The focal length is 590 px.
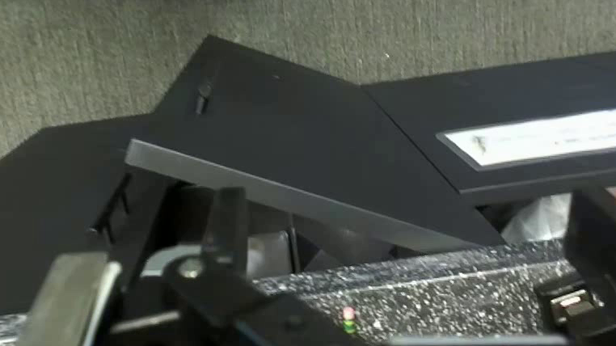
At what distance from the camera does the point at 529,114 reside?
0.80m

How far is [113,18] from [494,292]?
3.333 feet

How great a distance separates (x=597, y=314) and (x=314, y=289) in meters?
0.20

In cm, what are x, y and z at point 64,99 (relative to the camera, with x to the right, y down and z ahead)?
(-51.2, -15.4, 123.9)

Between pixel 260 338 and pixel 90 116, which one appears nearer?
pixel 260 338

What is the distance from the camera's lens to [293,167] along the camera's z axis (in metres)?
0.48

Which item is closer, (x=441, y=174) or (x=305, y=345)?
(x=305, y=345)

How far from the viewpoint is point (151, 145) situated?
1.376 feet

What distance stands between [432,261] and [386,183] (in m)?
0.11

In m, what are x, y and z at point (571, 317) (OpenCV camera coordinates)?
(0.183, 0.100, 0.416)

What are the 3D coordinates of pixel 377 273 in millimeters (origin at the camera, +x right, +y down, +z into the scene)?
(50, 73, 434)

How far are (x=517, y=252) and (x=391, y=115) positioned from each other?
0.48 meters

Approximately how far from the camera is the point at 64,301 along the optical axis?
102 millimetres

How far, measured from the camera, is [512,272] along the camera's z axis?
41.9 centimetres

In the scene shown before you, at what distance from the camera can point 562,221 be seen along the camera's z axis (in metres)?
0.57

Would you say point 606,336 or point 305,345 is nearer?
point 305,345

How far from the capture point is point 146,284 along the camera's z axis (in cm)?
11.7

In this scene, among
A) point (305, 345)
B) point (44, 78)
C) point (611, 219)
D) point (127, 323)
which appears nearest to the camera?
point (305, 345)

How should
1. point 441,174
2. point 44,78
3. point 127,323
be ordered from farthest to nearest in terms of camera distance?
1. point 44,78
2. point 441,174
3. point 127,323

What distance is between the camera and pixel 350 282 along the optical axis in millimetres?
426

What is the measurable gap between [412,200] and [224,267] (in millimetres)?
406

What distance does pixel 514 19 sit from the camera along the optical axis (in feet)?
4.16

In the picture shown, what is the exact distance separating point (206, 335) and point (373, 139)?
60.5cm
